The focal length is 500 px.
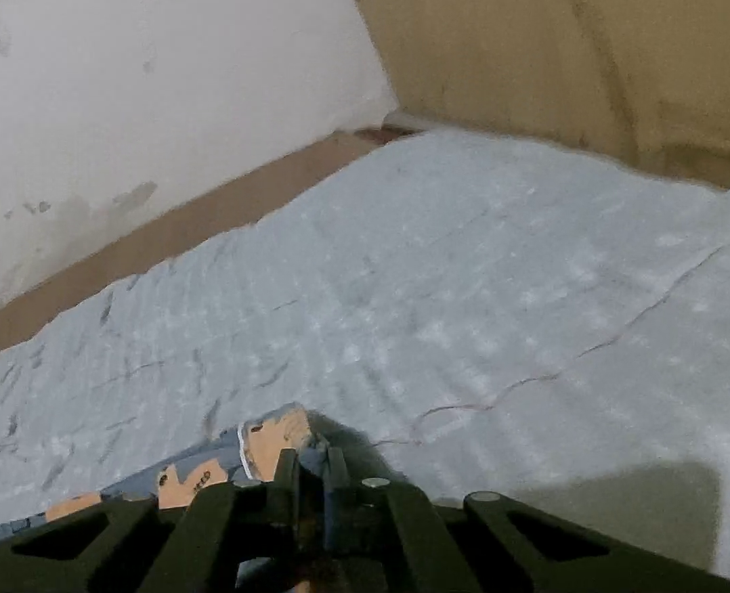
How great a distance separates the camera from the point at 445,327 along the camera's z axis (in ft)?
0.972

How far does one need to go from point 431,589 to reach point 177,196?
1478 millimetres

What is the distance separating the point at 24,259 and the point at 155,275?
43.13 inches

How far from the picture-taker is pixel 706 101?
0.394 metres

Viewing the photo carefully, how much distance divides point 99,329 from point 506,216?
17.29 inches

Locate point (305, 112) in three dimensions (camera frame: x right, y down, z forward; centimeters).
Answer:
(-16.2, -52.9, 138.5)

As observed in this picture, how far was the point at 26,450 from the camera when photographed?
1.171 ft

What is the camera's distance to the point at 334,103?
1393 mm

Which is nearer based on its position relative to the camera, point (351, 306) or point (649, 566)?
point (649, 566)

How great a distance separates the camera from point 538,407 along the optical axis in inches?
8.26

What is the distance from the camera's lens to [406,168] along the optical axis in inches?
22.28

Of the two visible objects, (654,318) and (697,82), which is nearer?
(654,318)

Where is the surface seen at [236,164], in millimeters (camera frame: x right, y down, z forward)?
(-362, -384, 1400)

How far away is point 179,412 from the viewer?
323 millimetres

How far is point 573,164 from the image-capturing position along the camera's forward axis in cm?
43.9

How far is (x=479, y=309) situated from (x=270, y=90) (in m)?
1.241

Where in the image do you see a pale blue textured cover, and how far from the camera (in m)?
[441, 294], 0.332 m

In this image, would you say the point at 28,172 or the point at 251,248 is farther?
the point at 28,172
